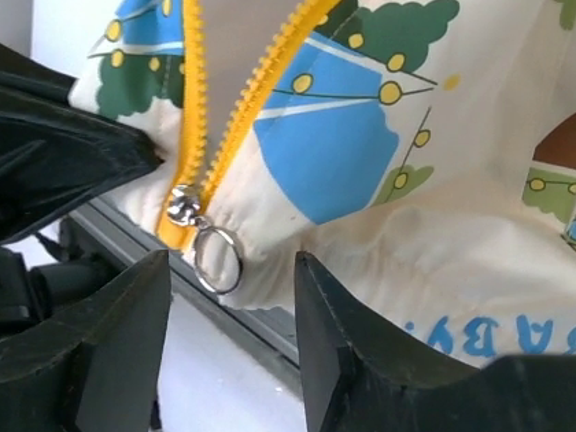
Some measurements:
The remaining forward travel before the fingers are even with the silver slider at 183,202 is 2.1 cm.
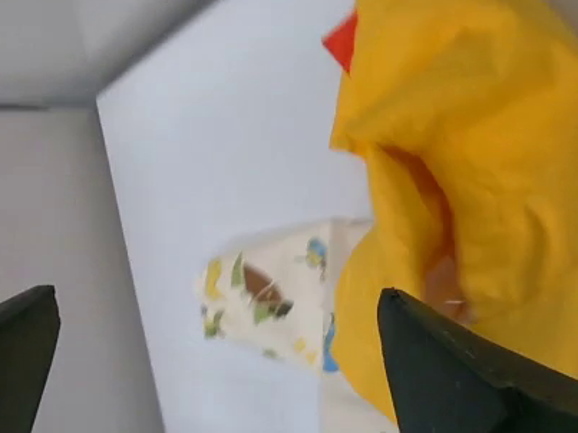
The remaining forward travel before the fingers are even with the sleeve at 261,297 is 21.9 cm.
